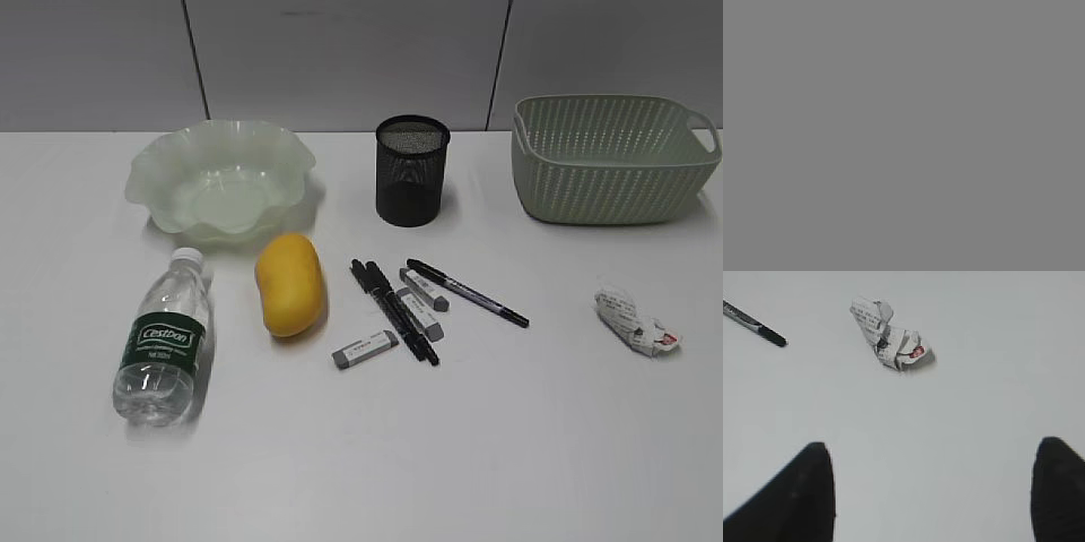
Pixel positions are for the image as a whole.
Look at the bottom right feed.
the paper located at (888, 336) left or right of hand	left
gripper approach offset of the paper located at (888, 336)	30 cm
